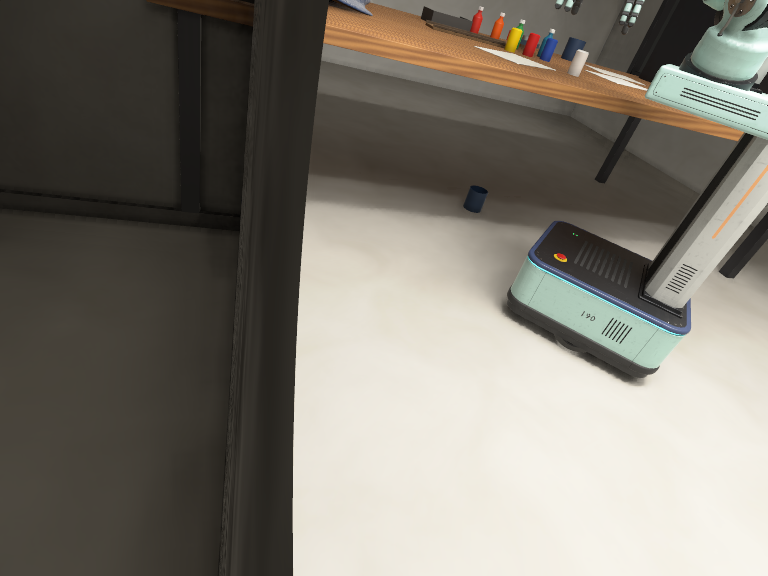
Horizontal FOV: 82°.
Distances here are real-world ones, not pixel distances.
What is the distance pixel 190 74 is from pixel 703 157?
429.8cm

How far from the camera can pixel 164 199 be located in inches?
61.13

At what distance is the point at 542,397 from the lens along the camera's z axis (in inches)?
53.03

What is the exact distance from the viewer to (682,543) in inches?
41.75

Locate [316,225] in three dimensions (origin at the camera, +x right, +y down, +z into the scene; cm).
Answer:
(-28.0, -25.9, 184.4)

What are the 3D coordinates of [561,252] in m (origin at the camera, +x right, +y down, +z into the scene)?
(0.635, -0.127, 1.591)

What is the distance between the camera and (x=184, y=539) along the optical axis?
0.813 meters

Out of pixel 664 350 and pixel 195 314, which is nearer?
pixel 195 314

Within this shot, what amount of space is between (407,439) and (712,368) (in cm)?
134.8

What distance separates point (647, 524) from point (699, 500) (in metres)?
0.220

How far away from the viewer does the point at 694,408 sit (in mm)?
1484

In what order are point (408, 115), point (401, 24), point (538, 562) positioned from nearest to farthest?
point (538, 562) → point (401, 24) → point (408, 115)

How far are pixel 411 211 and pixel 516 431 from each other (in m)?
1.254

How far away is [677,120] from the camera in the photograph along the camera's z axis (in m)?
1.748

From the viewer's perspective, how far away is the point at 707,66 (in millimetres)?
1074

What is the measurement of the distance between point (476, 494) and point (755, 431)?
1100 mm

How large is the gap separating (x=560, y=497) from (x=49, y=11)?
1.811 metres

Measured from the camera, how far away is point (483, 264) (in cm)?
192.6

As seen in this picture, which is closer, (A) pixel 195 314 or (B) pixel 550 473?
(B) pixel 550 473

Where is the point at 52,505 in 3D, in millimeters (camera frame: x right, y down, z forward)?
(-600, 394, 805)

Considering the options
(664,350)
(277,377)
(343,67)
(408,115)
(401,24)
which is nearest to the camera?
(277,377)

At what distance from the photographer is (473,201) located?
2.326 metres

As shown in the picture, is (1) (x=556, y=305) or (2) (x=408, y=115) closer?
(1) (x=556, y=305)
